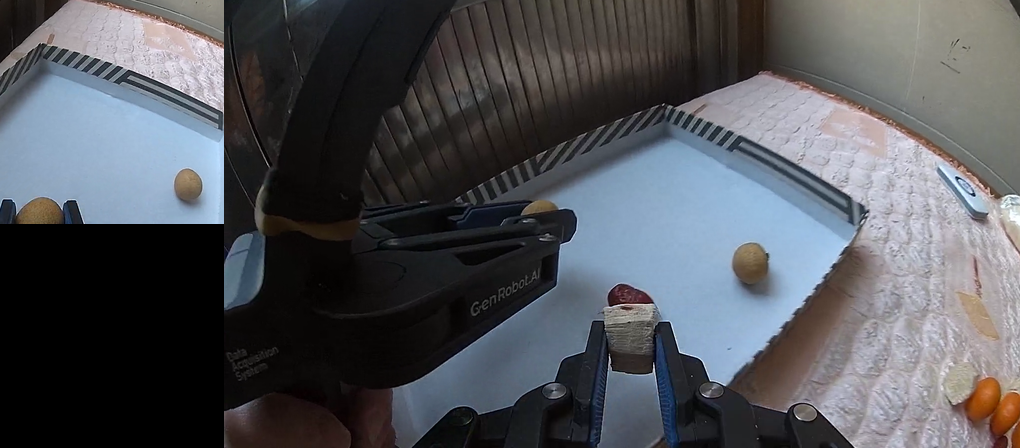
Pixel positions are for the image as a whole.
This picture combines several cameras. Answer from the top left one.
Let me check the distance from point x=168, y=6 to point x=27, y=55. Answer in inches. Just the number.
24.3

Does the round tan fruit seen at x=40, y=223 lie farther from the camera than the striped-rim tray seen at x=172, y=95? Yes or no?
no

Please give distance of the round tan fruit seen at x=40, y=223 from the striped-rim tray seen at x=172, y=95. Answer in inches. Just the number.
7.5

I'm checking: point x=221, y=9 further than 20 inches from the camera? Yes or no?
yes

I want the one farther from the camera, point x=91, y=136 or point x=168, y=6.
point x=168, y=6

